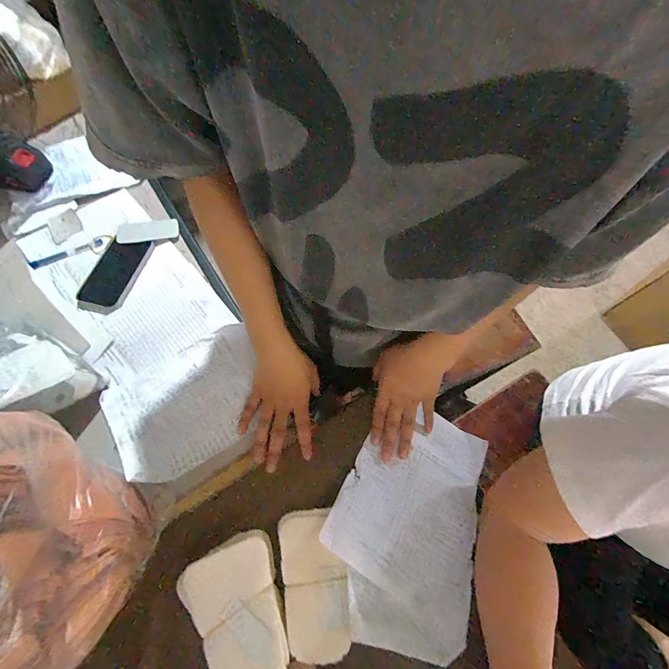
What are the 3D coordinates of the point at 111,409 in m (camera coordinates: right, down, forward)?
(-0.324, 0.108, 0.482)

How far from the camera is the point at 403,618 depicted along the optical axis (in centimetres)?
39.4

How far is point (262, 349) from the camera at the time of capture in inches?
18.06

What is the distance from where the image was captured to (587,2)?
6.21 inches

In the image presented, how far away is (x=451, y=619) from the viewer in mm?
400

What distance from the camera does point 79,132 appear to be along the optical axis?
757 millimetres

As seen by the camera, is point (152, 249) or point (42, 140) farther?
point (42, 140)

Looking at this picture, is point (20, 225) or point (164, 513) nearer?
point (164, 513)

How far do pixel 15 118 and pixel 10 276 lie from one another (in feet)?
1.11

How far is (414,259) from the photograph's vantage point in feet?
1.02

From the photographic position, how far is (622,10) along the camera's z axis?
0.521 feet

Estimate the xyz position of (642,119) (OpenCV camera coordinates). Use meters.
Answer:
(0.177, -0.124, 0.191)

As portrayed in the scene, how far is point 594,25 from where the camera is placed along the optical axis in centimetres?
16.5

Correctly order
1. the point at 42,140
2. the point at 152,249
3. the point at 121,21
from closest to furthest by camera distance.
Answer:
1. the point at 121,21
2. the point at 152,249
3. the point at 42,140

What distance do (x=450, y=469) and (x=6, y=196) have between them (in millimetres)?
937

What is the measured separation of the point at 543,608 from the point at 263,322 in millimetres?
477

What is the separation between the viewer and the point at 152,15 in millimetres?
196

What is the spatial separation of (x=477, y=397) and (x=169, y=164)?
1.35 m

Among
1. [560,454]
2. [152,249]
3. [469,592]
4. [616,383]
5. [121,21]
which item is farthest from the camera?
[152,249]

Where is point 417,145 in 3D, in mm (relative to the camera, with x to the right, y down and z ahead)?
(57, -130, 228)

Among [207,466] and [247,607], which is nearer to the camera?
[247,607]

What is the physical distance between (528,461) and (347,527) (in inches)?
10.36

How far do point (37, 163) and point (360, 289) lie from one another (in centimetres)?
77.7
